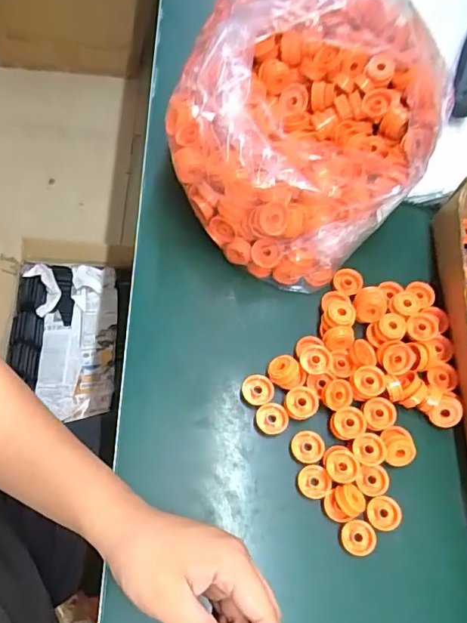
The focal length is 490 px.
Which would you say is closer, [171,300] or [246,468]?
[246,468]

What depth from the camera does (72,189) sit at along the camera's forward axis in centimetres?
142.0

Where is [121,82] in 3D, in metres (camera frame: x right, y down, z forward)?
(-0.345, -0.668, 1.579)

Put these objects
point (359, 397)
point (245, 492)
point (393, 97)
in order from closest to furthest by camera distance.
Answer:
point (245, 492), point (359, 397), point (393, 97)

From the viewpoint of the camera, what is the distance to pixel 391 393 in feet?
1.36

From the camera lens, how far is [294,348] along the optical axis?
0.43 meters

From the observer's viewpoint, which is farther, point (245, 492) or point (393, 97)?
point (393, 97)

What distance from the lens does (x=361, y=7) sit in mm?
487

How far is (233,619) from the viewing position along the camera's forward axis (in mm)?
299

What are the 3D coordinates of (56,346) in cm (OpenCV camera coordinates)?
(-37.9, 7.7, 101.5)

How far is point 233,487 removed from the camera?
37.8 centimetres

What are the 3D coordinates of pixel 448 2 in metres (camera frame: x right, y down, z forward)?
(0.265, -0.380, 0.740)

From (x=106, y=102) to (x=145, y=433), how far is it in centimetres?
135.0

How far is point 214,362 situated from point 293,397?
75 mm

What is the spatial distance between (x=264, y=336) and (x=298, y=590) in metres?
0.21

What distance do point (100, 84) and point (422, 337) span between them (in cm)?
141.8

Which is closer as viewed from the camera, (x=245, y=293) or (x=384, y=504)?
(x=384, y=504)

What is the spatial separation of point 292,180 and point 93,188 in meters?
1.17

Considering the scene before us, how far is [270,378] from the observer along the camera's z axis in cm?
41.6

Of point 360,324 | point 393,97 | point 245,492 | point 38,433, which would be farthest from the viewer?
point 393,97

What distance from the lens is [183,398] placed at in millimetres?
419

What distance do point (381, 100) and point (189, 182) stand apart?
0.625 feet

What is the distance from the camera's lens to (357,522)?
0.37 metres
